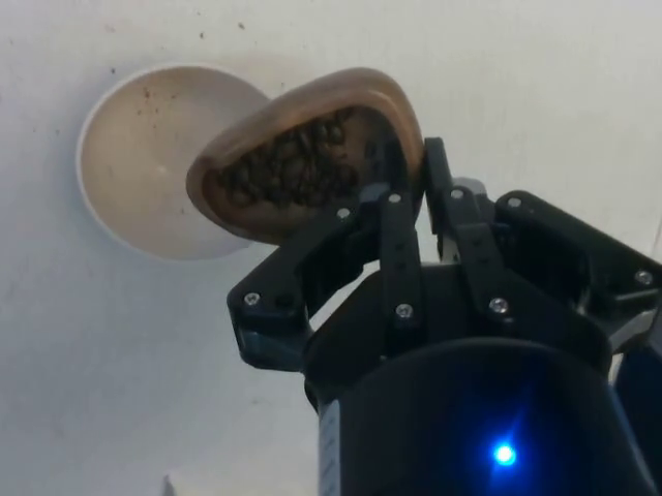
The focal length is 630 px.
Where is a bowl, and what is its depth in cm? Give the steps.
Pixel: (143, 134)
Edges: (153, 254), (181, 64)
Apparent span = √((181 - 153)² + (254 - 64)²) = 192 px
Real span ≈ 10.9 cm
Distance = focal length × real span / apparent span = 630 × 10.9 / 192 = 35.8 cm
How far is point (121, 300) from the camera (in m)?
0.442
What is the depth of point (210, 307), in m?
0.461
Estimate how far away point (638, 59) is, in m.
0.433
